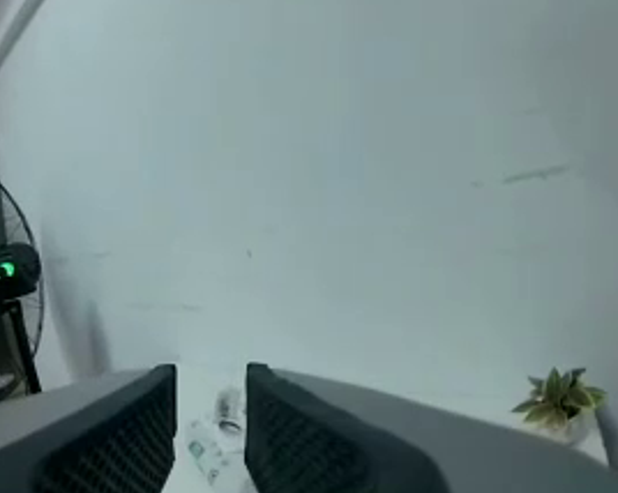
Point (303, 49) has a depth from the camera of 51.9 centimetres.
Of point (81, 26) and the pack at pixel (220, 457), nearest the camera position is the pack at pixel (220, 457).
The distance of the pack at pixel (220, 457) from point (250, 167) is about 45.5 centimetres.
The distance from point (360, 293) to point (492, 114) is 31.4 centimetres.
Point (492, 114) and point (344, 249) differ in depth, and the closer of them is point (492, 114).
Behind point (360, 293), at a greater camera distance, sits point (121, 97), by 18.1 centimetres.
The camera is separated from point (250, 167) by 60.8 centimetres.
